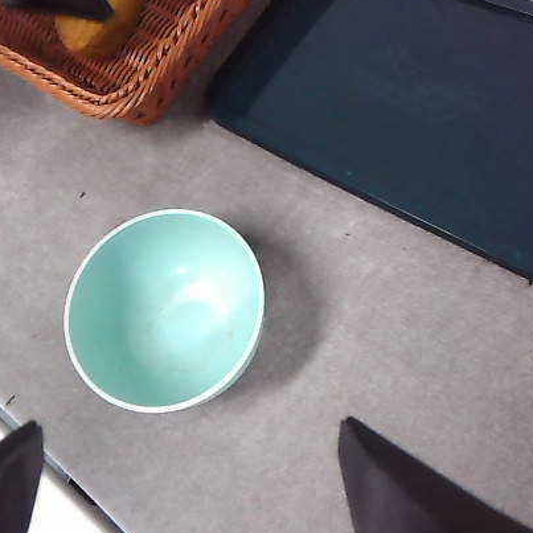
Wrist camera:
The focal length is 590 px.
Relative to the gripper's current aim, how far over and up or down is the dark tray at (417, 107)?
Move the gripper 0.144 meters to the right and 0.046 meters up.
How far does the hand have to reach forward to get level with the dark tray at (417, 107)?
Roughly 0.293 meters.
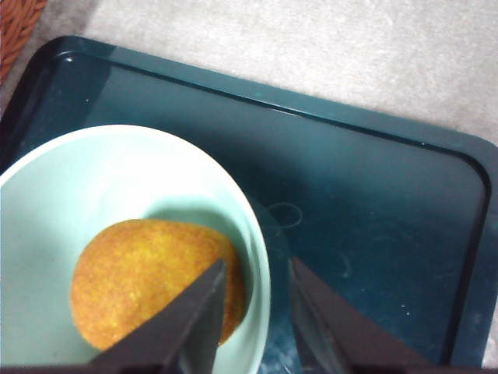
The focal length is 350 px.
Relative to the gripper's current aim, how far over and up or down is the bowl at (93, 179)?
Move the gripper 0.070 meters to the left and 0.020 meters up.
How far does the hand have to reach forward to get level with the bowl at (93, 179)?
Roughly 0.039 meters.
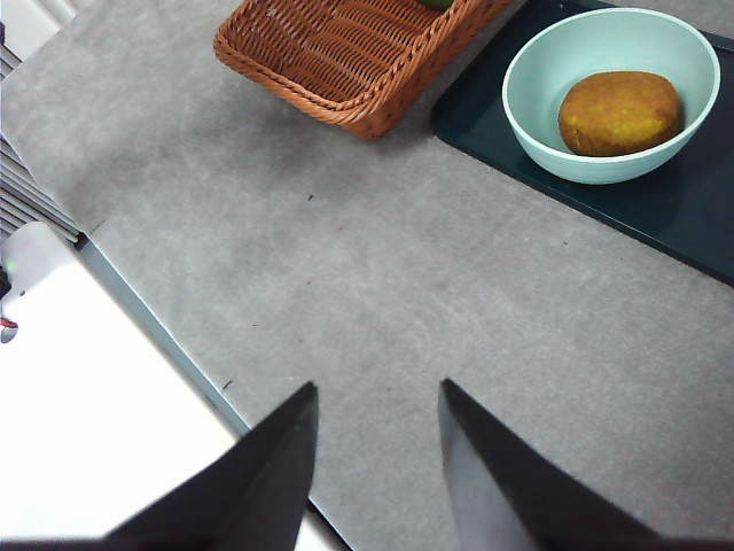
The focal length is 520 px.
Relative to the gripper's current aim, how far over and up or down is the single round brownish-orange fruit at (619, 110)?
Move the gripper 0.144 meters to the right and 0.051 meters up.
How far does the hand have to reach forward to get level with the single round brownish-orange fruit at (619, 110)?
Roughly 0.218 meters.
